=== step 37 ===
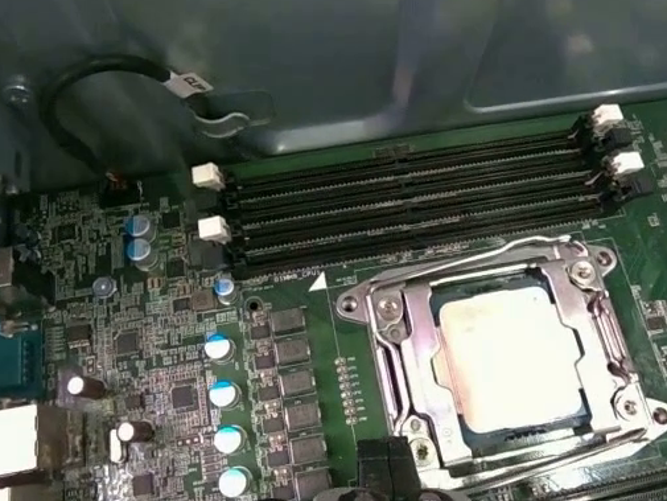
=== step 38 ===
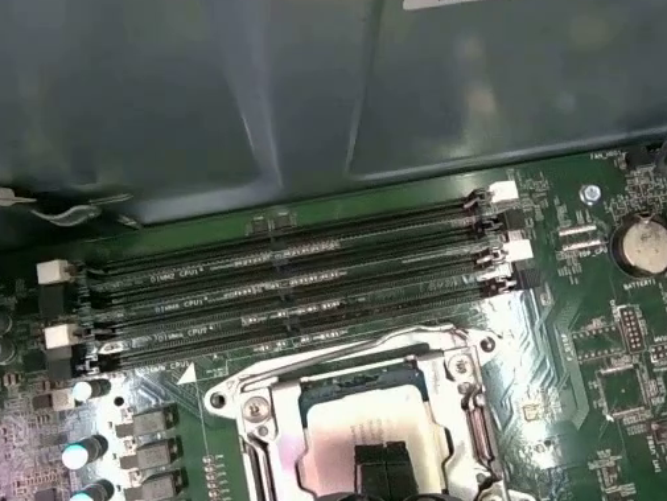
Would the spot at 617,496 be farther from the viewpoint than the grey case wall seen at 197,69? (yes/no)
Yes
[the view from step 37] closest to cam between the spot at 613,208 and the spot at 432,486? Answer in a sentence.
The nearer to the camera, of the spot at 613,208 and the spot at 432,486, is the spot at 432,486.
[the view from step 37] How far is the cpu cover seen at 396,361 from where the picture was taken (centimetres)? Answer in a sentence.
The cpu cover seen at 396,361 is at a depth of 16.9 centimetres.
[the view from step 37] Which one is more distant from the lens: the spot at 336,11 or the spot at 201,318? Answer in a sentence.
Between the spot at 201,318 and the spot at 336,11, the one that lies farther from the camera is the spot at 201,318.
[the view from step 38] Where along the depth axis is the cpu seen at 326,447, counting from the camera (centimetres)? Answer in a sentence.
The cpu seen at 326,447 sits 16.7 centimetres from the camera.
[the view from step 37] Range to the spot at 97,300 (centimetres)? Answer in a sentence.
From where the picture was taken, the spot at 97,300 is about 18.1 centimetres away.
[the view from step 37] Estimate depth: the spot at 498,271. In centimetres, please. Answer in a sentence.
The range from the camera to the spot at 498,271 is 17.9 centimetres.
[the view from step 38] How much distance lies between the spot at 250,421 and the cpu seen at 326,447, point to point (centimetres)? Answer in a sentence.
In the real scene, the spot at 250,421 and the cpu seen at 326,447 are separated by 2.6 centimetres, point to point.
